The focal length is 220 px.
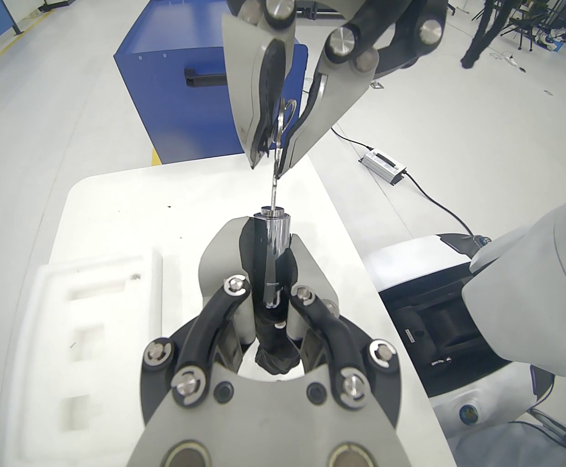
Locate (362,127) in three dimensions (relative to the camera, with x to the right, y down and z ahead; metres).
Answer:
(0.651, -0.865, 1.810)

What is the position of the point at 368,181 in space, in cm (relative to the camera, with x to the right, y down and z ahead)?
(56.4, -34.5, 146.6)

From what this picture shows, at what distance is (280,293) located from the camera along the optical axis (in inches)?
4.26

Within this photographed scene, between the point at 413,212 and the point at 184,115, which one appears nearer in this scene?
the point at 184,115

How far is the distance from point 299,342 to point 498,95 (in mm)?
3711

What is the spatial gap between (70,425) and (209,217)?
38.8 centimetres

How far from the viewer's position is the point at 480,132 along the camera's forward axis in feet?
6.292

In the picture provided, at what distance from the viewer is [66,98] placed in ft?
5.739

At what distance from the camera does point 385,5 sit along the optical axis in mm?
70

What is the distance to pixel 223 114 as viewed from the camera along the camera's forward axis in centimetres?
54.7

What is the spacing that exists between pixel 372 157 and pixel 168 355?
5.411 ft

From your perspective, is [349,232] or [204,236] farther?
[349,232]

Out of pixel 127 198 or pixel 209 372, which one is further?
pixel 127 198

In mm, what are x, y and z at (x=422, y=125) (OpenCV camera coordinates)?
(1208, -934, 1900)

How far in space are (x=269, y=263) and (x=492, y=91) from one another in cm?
372.6

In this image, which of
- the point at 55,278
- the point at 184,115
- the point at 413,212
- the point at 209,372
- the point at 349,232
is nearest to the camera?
the point at 209,372

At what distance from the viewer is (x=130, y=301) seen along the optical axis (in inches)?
12.85

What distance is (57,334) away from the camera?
28.9cm

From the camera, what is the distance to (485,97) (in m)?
2.311

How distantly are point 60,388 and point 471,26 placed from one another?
255.71 inches

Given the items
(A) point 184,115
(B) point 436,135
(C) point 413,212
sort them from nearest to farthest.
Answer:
(A) point 184,115
(C) point 413,212
(B) point 436,135

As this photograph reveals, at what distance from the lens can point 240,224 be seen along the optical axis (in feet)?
0.356

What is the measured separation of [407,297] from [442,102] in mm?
2362
